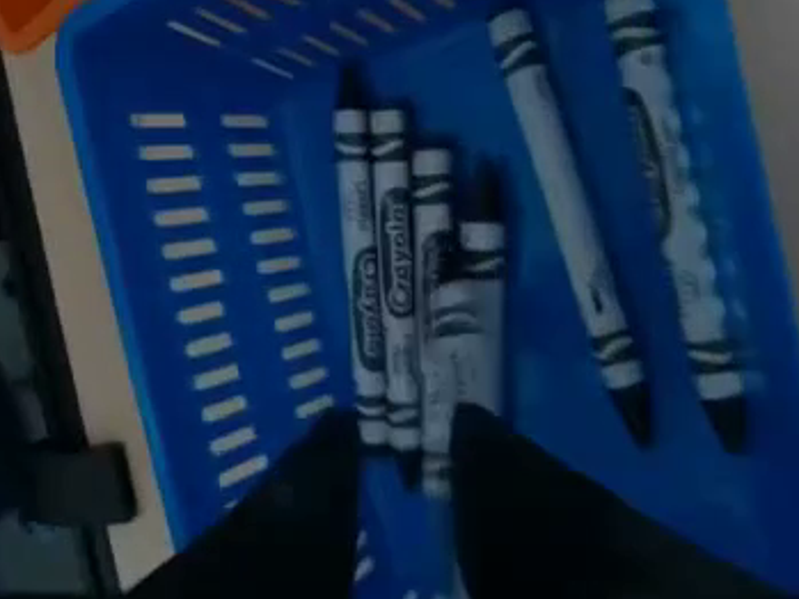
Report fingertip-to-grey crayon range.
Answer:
0.057 m
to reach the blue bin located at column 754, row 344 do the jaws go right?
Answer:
Yes
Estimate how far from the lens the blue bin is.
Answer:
0.094 m
